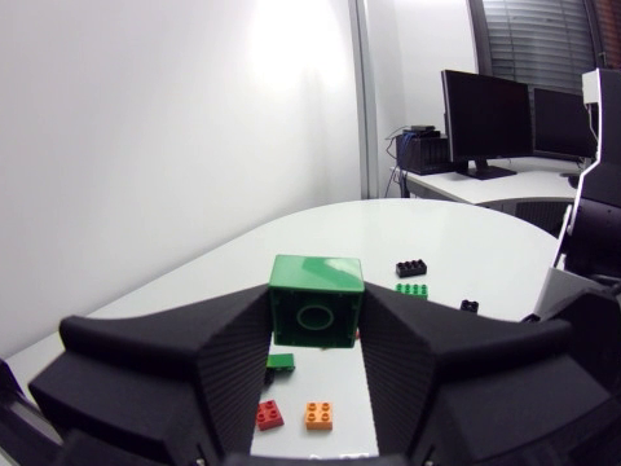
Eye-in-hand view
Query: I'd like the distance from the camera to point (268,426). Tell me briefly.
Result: About 30.2 cm from the camera.
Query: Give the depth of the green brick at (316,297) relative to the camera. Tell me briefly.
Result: Depth: 9.9 cm.
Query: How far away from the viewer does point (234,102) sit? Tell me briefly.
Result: Estimated at 81.1 cm.
